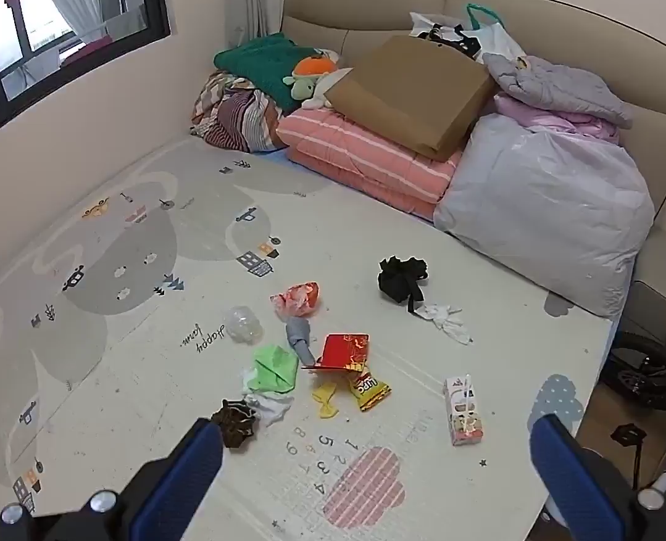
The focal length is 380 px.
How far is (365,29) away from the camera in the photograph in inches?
52.13

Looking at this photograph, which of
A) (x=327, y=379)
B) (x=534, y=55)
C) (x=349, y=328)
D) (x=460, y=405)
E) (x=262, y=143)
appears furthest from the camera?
(x=262, y=143)

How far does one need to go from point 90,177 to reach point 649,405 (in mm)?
2299

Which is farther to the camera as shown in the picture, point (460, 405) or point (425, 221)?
point (425, 221)

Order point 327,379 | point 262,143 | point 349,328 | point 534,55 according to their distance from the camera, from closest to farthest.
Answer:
point 327,379 < point 349,328 < point 534,55 < point 262,143

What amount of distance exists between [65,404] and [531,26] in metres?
1.605

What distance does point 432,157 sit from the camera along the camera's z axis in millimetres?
902

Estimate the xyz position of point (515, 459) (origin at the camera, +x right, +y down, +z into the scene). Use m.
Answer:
(0.317, 0.330, 0.549)

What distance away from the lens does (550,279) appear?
2.537 ft

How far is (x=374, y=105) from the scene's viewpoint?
94.4 centimetres

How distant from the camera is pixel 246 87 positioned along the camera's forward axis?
4.237 ft

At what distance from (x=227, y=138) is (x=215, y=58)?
1.400ft

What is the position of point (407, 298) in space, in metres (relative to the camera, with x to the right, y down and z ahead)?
(0.163, 0.062, 0.822)

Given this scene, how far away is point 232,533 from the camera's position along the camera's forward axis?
0.503 metres

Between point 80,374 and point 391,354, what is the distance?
729mm

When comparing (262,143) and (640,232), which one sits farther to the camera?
(262,143)

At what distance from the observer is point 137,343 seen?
2.559ft

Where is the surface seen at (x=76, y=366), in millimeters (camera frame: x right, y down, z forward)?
(-634, 207, 749)

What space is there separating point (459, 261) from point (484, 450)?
47.2 centimetres

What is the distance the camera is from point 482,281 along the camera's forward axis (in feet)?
2.775

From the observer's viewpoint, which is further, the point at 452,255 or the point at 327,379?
the point at 452,255

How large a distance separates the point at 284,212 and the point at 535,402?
805 millimetres

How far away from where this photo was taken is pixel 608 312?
0.727 m
